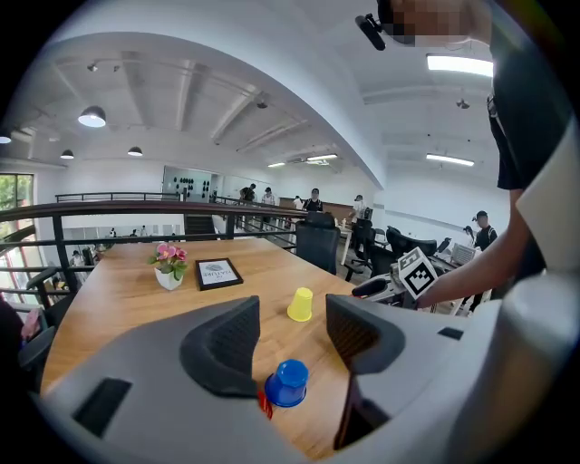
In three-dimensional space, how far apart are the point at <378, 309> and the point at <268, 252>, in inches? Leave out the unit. 31
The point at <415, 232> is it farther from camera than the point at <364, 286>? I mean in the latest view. Yes
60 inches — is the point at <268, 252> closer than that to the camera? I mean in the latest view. Yes
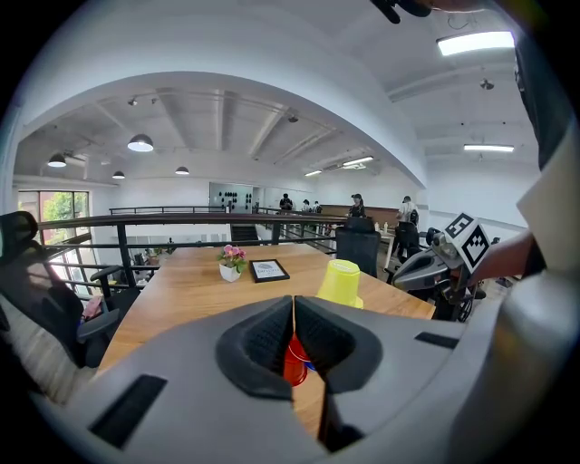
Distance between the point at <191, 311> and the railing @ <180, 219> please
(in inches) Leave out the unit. 30
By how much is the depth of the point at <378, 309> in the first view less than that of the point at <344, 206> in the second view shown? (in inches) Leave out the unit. 195
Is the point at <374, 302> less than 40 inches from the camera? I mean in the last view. Yes
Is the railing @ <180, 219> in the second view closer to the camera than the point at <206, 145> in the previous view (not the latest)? Yes
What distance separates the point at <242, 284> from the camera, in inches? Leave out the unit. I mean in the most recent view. 20
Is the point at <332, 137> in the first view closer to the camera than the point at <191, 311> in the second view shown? No
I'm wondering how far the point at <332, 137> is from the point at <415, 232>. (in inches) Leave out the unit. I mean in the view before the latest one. 155
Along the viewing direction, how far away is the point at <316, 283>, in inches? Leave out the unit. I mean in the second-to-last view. 22
